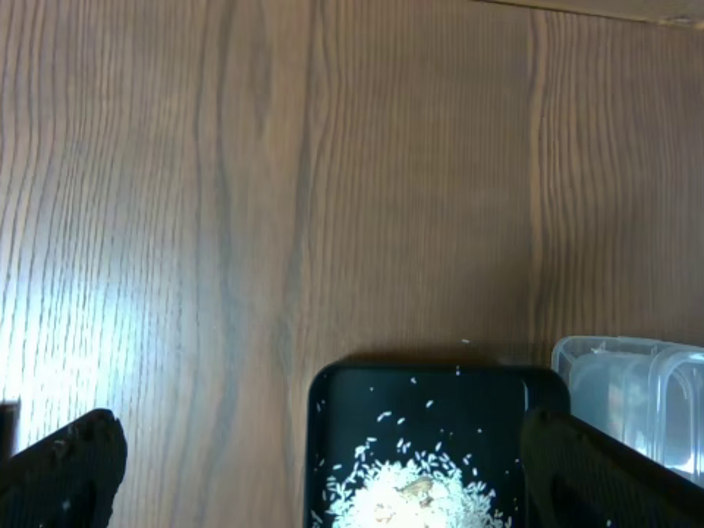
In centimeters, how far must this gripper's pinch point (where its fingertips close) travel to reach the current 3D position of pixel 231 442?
27.8

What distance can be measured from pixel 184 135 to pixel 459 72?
236 millimetres

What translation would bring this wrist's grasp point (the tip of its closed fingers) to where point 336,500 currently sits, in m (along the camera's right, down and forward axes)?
(-0.004, 0.139, 0.252)

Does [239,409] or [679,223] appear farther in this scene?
[679,223]

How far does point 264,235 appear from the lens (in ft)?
1.197

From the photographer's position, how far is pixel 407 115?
39.8 cm

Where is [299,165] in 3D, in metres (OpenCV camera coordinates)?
(-0.042, -0.078, 0.376)

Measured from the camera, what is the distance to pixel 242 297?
356 mm

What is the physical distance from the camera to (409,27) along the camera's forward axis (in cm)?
40.8

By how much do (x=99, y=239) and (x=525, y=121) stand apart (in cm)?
36.0

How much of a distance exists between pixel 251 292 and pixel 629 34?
16.12 inches

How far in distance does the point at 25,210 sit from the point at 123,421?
6.78 inches

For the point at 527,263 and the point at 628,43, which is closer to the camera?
the point at 527,263

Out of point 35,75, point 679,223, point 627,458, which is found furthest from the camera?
point 679,223

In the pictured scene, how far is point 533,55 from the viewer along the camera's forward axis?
42.6 centimetres

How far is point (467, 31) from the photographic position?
16.44 inches

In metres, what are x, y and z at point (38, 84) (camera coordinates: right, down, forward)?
(-0.241, -0.138, 0.347)

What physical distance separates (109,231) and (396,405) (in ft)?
0.832

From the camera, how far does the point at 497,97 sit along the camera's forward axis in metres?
0.415

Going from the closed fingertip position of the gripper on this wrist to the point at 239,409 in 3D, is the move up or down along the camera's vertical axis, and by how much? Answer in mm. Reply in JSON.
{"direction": "down", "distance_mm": 74}

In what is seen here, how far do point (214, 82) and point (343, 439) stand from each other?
294 millimetres

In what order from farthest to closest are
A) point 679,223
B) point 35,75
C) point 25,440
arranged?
point 679,223 > point 35,75 > point 25,440

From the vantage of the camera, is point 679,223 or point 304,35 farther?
point 679,223

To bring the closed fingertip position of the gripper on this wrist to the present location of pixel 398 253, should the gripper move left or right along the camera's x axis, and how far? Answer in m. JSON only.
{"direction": "right", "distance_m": 0.043}

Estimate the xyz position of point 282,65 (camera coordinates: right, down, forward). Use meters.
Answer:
(-0.057, -0.162, 0.384)

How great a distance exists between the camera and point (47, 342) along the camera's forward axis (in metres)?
0.327

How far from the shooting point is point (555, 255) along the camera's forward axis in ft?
1.334
